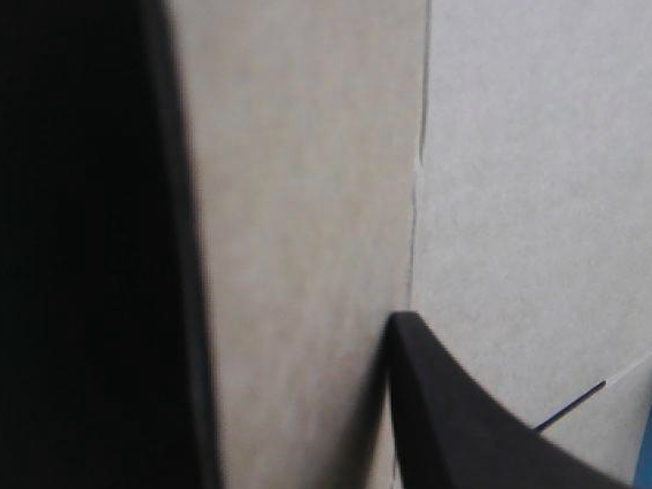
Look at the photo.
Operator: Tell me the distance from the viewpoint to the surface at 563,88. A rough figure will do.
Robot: The camera is 17cm from the surface at 563,88.
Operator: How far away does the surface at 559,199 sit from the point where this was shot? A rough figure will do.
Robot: Somewhere near 19cm.
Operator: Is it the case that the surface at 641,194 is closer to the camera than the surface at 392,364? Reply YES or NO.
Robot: NO
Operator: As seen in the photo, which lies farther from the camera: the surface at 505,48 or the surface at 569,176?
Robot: The farther one is the surface at 569,176.
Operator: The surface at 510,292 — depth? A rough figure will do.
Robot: About 19cm.
